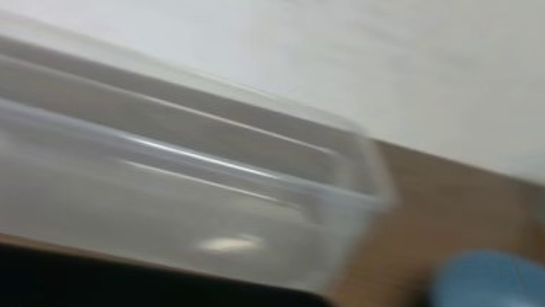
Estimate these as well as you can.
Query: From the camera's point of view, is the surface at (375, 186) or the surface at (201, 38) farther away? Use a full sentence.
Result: Ranking the surface at (201, 38) and the surface at (375, 186) by depth, the farther comes out as the surface at (201, 38).
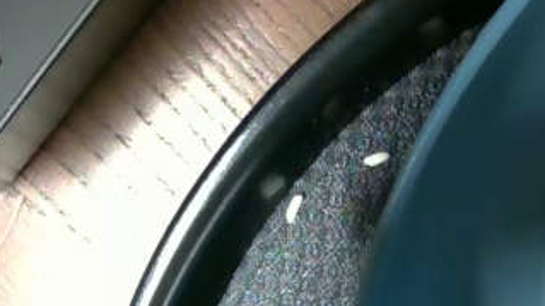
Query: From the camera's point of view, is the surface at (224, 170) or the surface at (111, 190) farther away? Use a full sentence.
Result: Ranking the surface at (111, 190) and the surface at (224, 170) by depth, the farther comes out as the surface at (111, 190).
